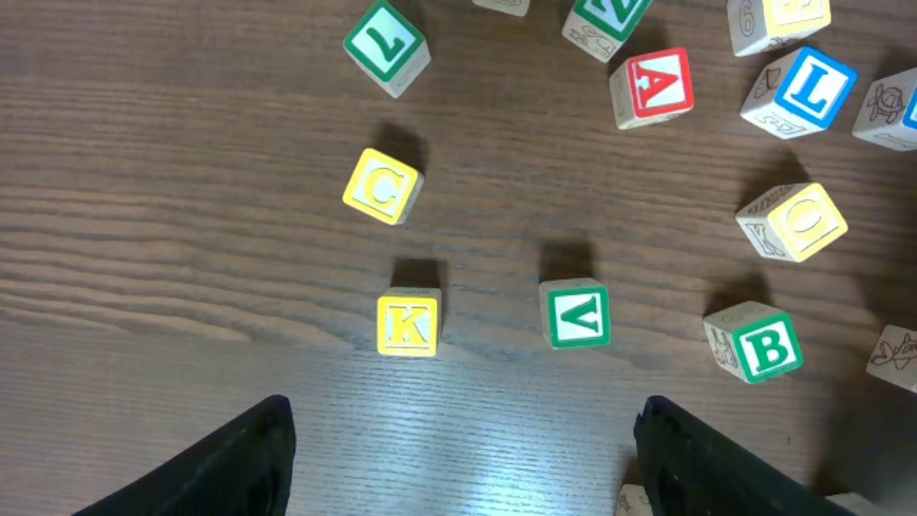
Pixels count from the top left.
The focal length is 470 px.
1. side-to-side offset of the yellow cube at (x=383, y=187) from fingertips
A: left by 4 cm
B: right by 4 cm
A
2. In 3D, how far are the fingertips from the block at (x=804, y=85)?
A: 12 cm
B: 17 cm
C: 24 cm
C
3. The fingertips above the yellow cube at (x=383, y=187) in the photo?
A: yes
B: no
B
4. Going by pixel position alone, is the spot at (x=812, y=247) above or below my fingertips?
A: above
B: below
A
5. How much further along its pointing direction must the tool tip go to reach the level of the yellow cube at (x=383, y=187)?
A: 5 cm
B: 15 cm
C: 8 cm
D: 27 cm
B
